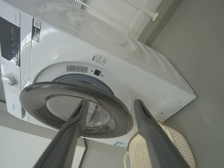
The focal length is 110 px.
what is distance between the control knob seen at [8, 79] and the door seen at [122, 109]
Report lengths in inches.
18.6 in
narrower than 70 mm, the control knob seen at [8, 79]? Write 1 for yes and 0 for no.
1
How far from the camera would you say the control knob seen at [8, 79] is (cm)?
46.1 cm
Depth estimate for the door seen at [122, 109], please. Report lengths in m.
0.406 m
